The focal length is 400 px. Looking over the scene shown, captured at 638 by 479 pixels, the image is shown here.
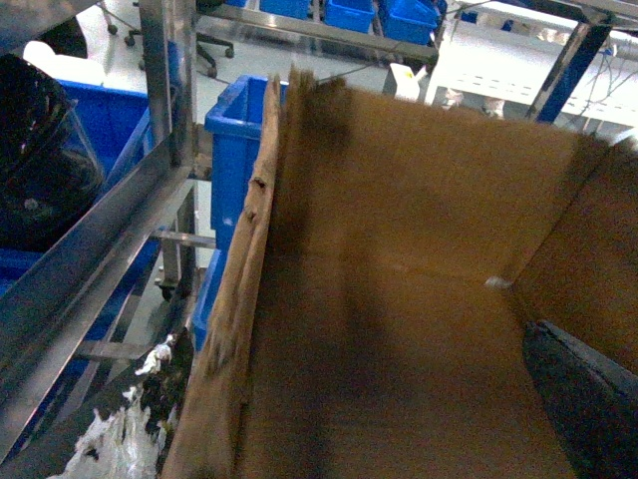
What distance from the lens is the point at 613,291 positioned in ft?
1.20

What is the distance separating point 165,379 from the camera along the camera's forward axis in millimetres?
84

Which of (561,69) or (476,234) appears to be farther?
(561,69)

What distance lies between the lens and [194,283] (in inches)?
40.94

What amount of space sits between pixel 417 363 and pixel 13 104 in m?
0.58

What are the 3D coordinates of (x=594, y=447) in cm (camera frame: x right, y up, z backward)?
(5.2, -4.0, -8.0)

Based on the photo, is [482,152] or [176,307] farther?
[176,307]

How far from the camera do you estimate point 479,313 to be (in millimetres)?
433

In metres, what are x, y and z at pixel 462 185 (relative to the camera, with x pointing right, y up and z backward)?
(0.127, 0.062, -0.395)

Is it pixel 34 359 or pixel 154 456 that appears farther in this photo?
pixel 34 359

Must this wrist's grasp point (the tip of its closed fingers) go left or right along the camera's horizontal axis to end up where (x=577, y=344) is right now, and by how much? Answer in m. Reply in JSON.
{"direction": "right", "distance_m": 0.044}

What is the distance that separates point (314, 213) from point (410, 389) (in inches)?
7.47

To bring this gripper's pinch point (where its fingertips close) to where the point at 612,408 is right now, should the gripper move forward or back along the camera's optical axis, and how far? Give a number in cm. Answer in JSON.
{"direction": "back", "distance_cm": 2.5}

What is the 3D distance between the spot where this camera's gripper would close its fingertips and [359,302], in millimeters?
308

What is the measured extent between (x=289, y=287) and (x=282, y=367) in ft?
0.28

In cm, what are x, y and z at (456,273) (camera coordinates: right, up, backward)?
(14.1, -2.9, -46.1)

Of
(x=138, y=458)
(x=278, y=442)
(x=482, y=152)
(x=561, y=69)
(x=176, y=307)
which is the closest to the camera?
(x=138, y=458)

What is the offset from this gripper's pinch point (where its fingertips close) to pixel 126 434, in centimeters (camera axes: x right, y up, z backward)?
(-4.5, -1.1, 2.9)

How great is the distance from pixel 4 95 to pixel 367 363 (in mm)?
548

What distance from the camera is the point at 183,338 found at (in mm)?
94

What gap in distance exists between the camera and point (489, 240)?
43.8 centimetres

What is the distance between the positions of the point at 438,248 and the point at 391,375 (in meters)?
0.15

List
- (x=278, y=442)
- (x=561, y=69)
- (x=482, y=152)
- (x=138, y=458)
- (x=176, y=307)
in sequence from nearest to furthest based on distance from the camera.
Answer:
(x=138, y=458)
(x=278, y=442)
(x=482, y=152)
(x=561, y=69)
(x=176, y=307)

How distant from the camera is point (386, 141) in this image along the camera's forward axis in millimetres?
364

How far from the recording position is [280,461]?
0.28 m

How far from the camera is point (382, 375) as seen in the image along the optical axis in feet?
1.17

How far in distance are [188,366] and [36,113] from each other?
592 mm
